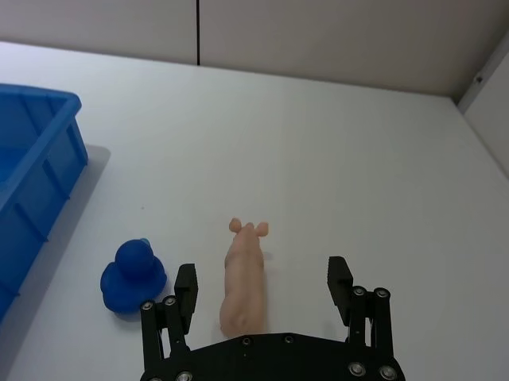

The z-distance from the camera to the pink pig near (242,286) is 22 centimetres.
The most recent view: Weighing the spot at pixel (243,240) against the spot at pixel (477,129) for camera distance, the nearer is the spot at pixel (243,240).
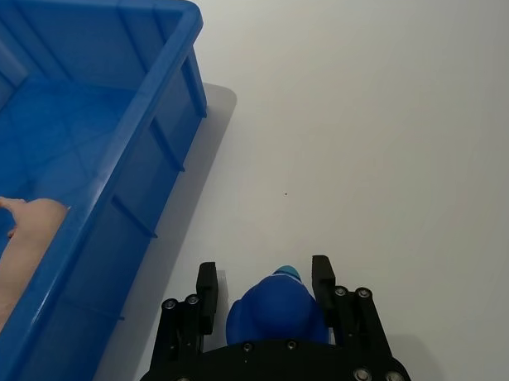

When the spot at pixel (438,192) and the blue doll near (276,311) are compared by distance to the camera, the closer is the blue doll near (276,311).
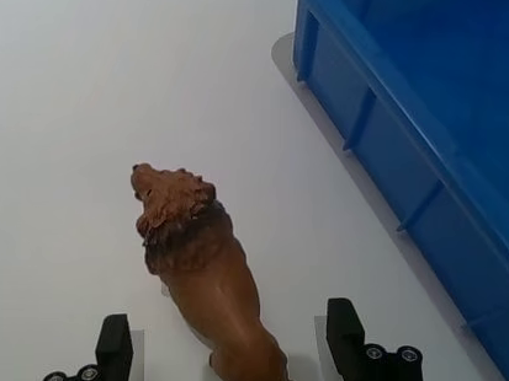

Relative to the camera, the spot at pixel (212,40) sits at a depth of 27 centimetres.
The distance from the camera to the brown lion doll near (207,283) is 15 centimetres.
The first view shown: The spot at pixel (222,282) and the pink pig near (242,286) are 5 centimetres apart.
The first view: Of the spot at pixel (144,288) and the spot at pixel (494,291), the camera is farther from the spot at pixel (494,291).
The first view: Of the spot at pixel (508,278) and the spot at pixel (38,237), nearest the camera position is the spot at pixel (38,237).
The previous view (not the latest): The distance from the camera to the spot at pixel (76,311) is 13 centimetres.
